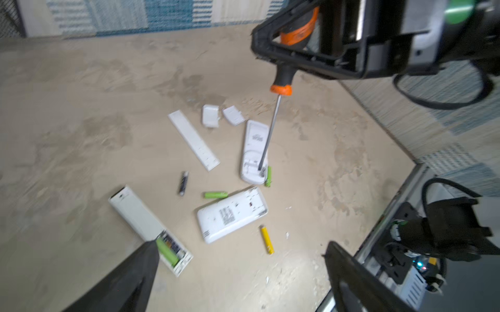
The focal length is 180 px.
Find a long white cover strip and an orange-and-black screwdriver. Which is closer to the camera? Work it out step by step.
Long white cover strip: pixel (193, 140), depth ≈ 37.0 cm
Orange-and-black screwdriver: pixel (282, 78), depth ≈ 14.8 cm
Compare the depths: 14.8 < 37.0
Answer: orange-and-black screwdriver
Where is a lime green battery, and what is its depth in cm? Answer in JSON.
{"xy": [167, 249], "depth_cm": 25.6}
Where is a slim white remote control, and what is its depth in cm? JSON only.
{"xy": [141, 216], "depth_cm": 26.5}
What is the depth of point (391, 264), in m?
0.360
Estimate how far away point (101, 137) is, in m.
0.324
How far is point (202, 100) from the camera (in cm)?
43.0
